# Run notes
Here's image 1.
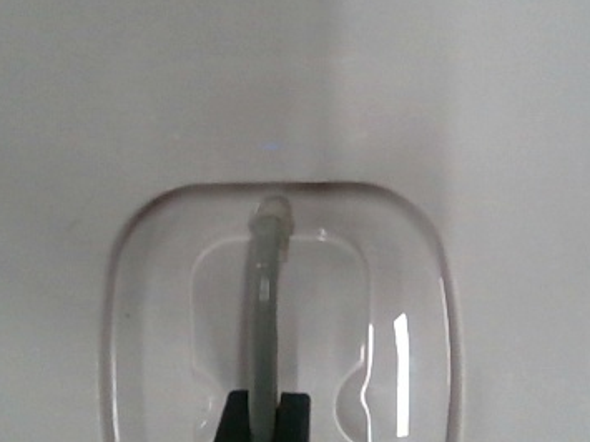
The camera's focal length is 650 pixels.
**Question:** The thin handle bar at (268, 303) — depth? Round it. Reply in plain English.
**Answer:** It's about 16 centimetres away.

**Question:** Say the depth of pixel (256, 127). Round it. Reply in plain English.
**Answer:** The camera is 17 centimetres from pixel (256, 127).

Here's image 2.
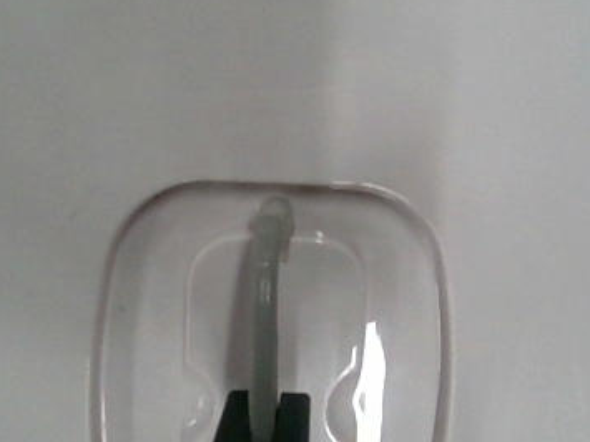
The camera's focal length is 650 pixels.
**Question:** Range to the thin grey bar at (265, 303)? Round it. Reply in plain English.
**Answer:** I'd say 16 centimetres.

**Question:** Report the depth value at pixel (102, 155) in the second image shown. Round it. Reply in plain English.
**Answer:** It's 16 centimetres away.

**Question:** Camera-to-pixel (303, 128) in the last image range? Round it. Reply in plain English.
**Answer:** I'd say 16 centimetres.

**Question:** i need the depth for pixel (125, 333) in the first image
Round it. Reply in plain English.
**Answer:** 18 centimetres.

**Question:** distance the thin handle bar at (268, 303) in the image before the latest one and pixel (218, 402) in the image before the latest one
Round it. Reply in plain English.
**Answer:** Roughly 4 centimetres.

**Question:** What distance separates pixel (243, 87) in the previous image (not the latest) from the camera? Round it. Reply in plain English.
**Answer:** It's about 16 centimetres away.

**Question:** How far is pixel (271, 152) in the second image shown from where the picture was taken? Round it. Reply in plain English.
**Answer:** It's 16 centimetres away.

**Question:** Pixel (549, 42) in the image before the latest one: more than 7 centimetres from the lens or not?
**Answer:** yep

